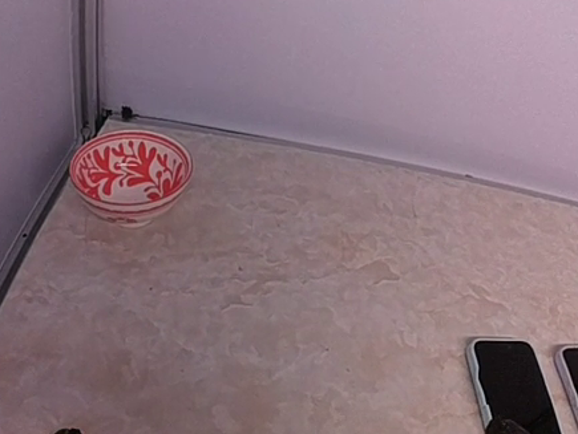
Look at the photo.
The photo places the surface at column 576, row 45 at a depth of 0.510 m.
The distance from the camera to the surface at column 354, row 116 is 0.599 m.
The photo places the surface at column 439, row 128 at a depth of 0.605 m.
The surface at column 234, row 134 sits 0.586 m from the camera.
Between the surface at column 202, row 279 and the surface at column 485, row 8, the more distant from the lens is the surface at column 485, row 8.
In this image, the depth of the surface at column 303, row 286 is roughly 0.421 m.
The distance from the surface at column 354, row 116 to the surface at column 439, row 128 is 0.118 m.
